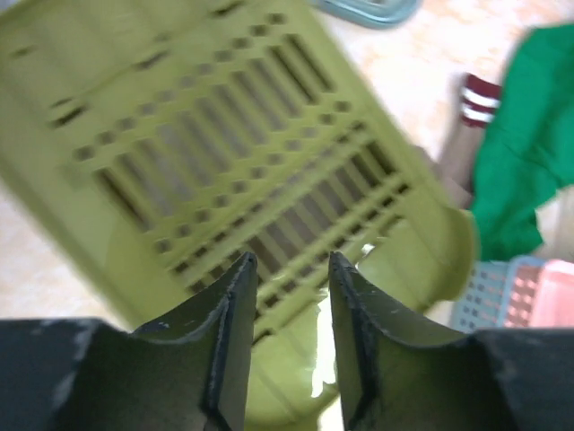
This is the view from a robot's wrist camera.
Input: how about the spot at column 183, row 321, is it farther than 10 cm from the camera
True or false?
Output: false
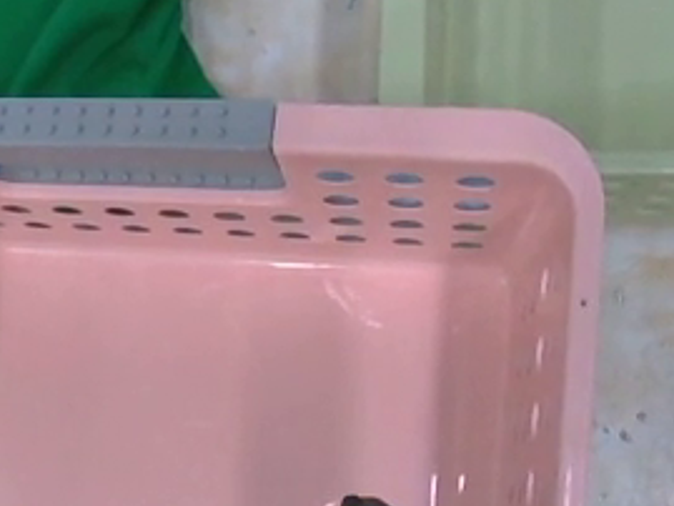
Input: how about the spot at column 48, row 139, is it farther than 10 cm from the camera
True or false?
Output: true
